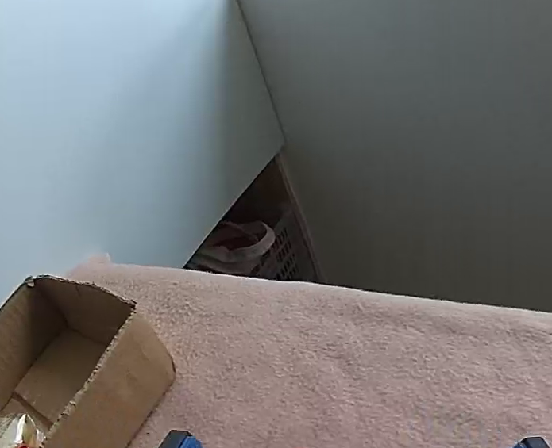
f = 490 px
quick q: the surface at (x=443, y=195) farther from cam than the surface at (x=15, y=16)? yes
Is the surface at (x=299, y=300) or the surface at (x=245, y=54) the nearer one? Tell me briefly. It looks like the surface at (x=299, y=300) is nearer.
Which is farther away in this picture, the surface at (x=333, y=243) or the surface at (x=503, y=286)? Tell me briefly. Farther: the surface at (x=333, y=243)
Give me the range from the camera to the surface at (x=367, y=90). Use cm. Tell me briefly. Roughly 71.9 cm.
